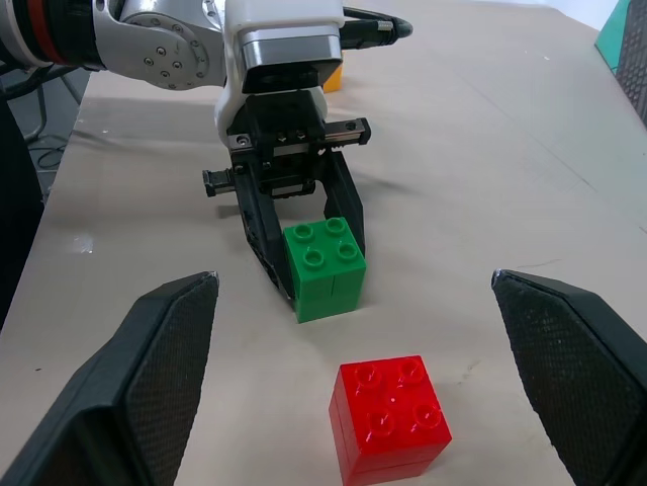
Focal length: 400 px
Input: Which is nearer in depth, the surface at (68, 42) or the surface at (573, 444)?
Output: The surface at (573, 444)
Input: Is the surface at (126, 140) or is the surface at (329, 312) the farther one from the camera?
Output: The surface at (126, 140)
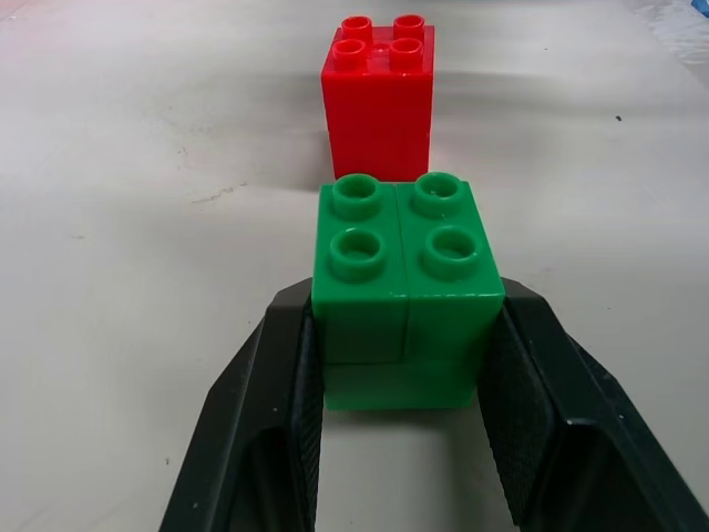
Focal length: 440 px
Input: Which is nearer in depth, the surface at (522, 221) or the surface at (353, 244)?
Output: The surface at (353, 244)
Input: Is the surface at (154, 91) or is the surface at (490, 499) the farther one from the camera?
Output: The surface at (154, 91)
